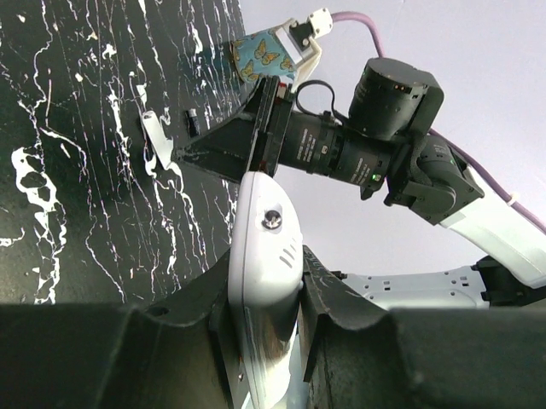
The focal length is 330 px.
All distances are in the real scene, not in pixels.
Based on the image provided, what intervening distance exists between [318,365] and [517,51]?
2.684ft

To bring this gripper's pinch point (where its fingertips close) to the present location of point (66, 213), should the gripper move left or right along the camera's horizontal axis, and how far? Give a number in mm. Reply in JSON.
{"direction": "left", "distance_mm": 146}

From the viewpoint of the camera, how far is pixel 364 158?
12.46 inches

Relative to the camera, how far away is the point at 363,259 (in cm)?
81.8

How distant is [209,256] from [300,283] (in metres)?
0.348

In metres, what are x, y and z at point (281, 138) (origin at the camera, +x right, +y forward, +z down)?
(0.007, 0.305, -0.063)

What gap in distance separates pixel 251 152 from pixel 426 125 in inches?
6.20

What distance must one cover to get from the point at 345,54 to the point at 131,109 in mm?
562

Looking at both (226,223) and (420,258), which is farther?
(420,258)

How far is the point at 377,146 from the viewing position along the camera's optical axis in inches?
12.42

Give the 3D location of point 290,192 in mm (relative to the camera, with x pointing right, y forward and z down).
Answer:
(40, 826, -36)

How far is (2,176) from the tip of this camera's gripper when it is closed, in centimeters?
17.1

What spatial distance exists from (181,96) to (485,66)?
0.619 m

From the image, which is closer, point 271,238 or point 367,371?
point 367,371

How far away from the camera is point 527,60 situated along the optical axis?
0.647 metres

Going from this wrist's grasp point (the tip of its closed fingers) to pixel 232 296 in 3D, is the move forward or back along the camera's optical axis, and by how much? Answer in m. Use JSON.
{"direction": "back", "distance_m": 0.062}

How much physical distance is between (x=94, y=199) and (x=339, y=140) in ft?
0.717

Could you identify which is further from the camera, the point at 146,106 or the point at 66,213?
the point at 146,106

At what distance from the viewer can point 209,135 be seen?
12.25 inches

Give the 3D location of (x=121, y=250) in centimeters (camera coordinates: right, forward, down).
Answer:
(-13.0, 28.1, 3.7)

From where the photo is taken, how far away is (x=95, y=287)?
0.251 meters

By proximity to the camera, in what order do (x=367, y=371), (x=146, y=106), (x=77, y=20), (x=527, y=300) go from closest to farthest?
(x=367, y=371) → (x=77, y=20) → (x=146, y=106) → (x=527, y=300)

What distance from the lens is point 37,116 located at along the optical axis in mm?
222

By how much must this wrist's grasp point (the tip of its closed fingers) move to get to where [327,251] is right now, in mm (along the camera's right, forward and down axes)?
(135, 688, 92)

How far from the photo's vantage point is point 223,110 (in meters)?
0.538

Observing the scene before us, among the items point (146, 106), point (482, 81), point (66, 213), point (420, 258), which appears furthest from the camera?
point (420, 258)

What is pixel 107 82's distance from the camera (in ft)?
0.951
